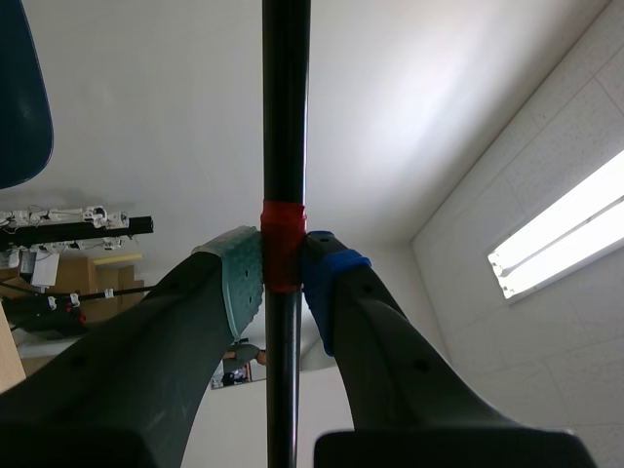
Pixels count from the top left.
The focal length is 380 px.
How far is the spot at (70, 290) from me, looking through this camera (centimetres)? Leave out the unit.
204.6
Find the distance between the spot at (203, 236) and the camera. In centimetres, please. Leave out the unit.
231.6
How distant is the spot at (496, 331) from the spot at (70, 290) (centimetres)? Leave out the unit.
236.8
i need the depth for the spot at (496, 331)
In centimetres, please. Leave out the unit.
214.5
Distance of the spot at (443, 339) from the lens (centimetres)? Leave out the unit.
269.0
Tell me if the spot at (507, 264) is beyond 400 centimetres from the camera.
no
